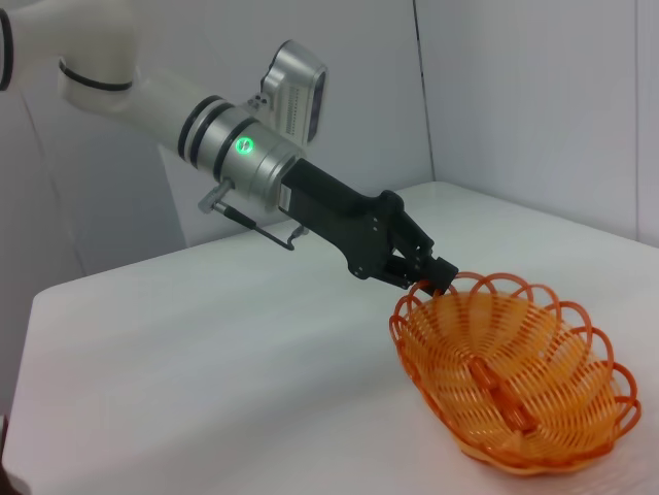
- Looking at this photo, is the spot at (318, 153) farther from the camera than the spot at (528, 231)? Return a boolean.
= True
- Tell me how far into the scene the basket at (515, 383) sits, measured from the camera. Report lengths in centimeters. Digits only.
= 41.3
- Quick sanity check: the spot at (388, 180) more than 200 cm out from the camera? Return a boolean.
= False
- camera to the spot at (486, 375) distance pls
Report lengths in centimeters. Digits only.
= 42.7
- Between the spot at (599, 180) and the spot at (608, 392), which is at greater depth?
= spot at (599, 180)
